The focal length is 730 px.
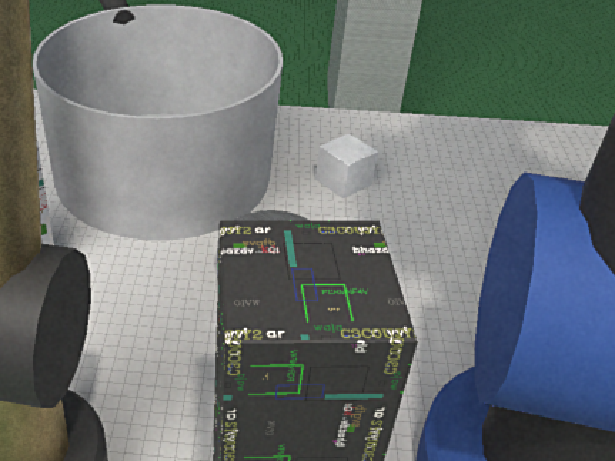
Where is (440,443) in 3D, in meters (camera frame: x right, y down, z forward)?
(0.072, 0.117, 0.419)

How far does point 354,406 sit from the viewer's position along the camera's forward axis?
28.0 centimetres

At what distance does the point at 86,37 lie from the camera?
2.070ft

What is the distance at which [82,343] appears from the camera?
347mm

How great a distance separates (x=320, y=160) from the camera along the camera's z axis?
64.6 centimetres

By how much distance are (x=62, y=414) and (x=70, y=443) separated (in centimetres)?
3.0

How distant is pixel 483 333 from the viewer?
0.381 m

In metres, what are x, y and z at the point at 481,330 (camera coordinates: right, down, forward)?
(0.087, 0.050, 0.386)

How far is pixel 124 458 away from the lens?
0.425 m

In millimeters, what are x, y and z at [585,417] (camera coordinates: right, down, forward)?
(115, 78, 325)

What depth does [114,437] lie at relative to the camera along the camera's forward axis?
43.5 centimetres

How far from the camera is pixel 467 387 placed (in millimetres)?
452

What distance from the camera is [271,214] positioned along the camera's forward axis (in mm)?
561
